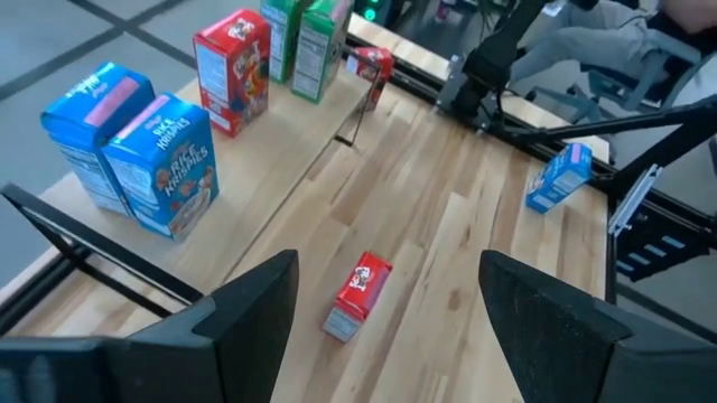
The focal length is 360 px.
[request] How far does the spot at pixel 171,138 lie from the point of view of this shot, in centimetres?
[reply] 27.5 centimetres
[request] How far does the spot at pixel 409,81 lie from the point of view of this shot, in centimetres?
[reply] 80.5 centimetres
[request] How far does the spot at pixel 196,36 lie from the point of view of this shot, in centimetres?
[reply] 34.4 centimetres
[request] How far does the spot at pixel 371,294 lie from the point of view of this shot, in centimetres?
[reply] 40.2 centimetres
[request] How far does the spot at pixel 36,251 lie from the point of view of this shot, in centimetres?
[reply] 120.1 centimetres
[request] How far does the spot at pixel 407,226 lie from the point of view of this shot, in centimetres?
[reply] 61.4 centimetres
